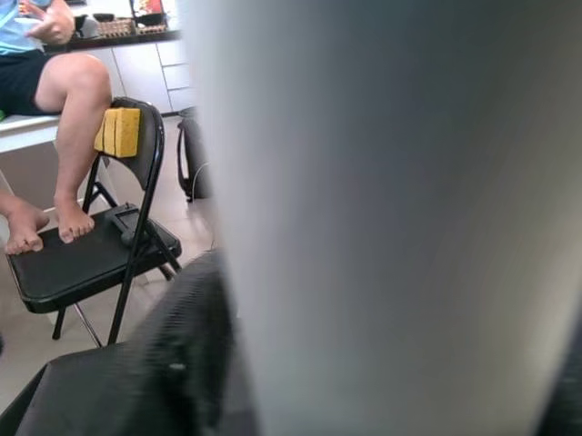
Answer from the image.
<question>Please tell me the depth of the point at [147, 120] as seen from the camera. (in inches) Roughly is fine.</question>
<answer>48 inches.</answer>
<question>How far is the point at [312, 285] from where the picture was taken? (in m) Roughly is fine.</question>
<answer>0.05 metres.</answer>
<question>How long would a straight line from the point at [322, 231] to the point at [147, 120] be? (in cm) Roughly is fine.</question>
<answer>129 centimetres.</answer>
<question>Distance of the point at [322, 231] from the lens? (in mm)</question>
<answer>47 millimetres.</answer>
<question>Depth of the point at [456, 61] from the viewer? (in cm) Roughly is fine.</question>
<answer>4 centimetres.</answer>
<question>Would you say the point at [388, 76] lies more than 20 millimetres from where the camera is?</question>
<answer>Yes.</answer>
